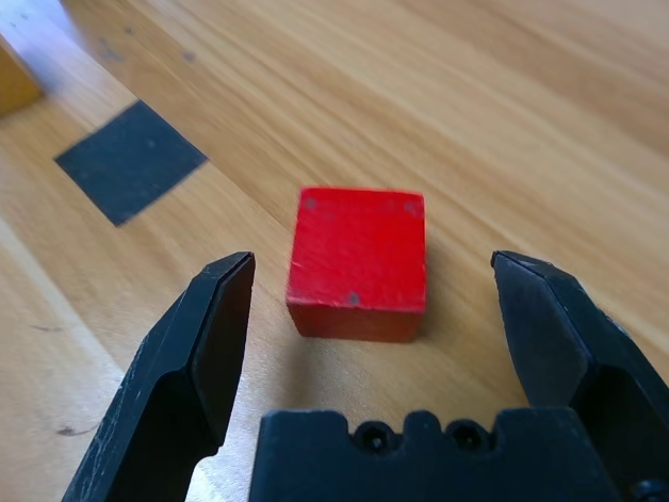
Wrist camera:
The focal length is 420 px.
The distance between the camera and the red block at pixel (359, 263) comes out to 4.6 inches.
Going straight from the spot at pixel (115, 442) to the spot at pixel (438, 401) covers 4.1 inches.
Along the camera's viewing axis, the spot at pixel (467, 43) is 8.3 inches out.
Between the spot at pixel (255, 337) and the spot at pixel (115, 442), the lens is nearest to the spot at pixel (115, 442).
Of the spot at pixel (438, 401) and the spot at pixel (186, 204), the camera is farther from the spot at pixel (186, 204).
